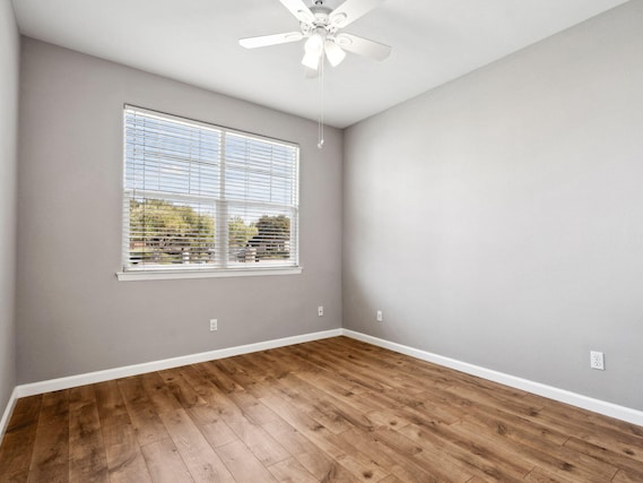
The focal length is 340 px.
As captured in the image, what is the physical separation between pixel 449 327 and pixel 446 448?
1475 mm

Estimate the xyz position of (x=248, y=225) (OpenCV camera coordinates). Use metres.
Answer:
(-0.81, -0.17, 3.83)

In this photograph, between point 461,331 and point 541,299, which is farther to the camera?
point 461,331

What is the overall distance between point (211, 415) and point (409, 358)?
80.7 inches

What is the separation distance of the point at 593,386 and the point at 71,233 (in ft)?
13.5

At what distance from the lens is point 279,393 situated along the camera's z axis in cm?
271

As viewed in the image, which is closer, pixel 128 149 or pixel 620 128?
pixel 620 128

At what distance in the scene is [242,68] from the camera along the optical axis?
3117 mm

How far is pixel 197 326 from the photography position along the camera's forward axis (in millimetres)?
3439

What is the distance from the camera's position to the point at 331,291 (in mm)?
4466

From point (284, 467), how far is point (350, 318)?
8.89ft

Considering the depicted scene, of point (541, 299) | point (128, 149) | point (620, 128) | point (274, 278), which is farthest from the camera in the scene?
point (274, 278)

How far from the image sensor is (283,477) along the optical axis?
1.70 m

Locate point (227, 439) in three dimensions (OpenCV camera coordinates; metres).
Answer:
(-0.56, 1.18, 2.06)

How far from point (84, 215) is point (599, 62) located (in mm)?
4075

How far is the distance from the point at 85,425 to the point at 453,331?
9.68 ft

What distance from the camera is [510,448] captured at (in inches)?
74.8

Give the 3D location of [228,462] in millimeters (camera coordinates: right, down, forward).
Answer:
(-490, 1172, 1838)

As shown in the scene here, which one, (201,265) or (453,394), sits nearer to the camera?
(453,394)

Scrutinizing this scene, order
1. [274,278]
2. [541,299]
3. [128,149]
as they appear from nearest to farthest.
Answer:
[541,299] → [128,149] → [274,278]

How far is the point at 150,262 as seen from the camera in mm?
3223

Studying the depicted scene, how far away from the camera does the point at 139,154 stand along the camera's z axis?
318cm

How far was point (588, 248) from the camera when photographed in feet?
7.72
